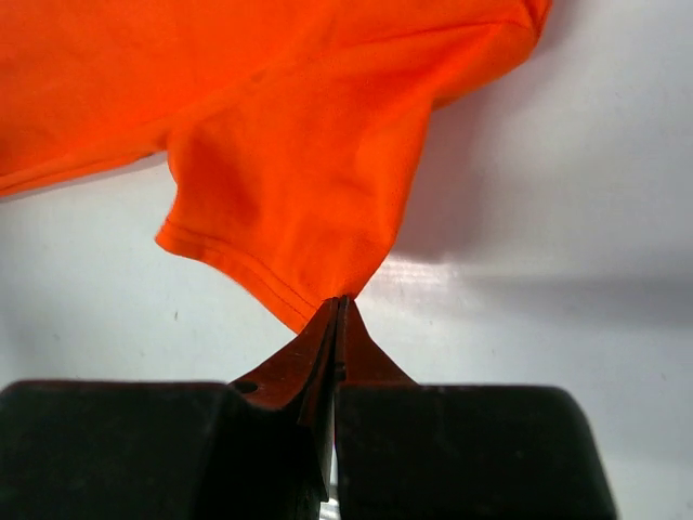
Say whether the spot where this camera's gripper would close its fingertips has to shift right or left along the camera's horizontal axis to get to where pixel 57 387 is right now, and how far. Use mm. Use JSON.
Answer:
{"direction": "left", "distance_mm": 19}

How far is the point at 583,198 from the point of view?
0.17 metres

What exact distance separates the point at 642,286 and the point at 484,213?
67mm

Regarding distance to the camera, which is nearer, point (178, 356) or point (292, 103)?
point (292, 103)

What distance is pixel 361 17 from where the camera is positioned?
0.529 ft

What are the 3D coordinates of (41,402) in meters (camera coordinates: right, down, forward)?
(-0.025, 0.011, 0.033)

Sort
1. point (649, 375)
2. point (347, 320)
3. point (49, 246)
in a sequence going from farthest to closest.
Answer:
1. point (49, 246)
2. point (649, 375)
3. point (347, 320)

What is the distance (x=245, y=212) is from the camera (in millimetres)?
214

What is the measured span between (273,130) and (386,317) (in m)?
0.11

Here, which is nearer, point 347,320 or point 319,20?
point 347,320

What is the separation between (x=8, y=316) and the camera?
408 mm

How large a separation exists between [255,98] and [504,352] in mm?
165

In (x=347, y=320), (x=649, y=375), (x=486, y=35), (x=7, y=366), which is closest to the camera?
(x=347, y=320)

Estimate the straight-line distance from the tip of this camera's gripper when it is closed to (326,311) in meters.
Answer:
0.02

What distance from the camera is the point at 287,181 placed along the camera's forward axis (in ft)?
0.65

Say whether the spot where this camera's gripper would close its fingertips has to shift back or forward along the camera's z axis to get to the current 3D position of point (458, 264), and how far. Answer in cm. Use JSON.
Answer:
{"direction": "forward", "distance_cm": 4.7}

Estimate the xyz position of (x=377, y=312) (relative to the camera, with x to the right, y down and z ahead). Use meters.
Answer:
(0.011, 0.028, 0.222)

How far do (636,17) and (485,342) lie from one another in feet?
0.46

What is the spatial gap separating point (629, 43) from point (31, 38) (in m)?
0.32

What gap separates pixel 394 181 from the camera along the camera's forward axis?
0.564 feet

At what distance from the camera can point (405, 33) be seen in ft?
0.52

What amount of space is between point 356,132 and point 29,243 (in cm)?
33.4

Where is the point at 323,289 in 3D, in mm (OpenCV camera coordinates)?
(-14, 14, 190)

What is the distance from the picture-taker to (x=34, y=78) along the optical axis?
0.859 ft

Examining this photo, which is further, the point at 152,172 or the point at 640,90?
the point at 152,172

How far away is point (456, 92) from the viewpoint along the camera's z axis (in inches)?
6.18

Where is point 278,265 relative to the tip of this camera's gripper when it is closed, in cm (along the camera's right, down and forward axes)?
(-3.2, -1.5, 5.7)
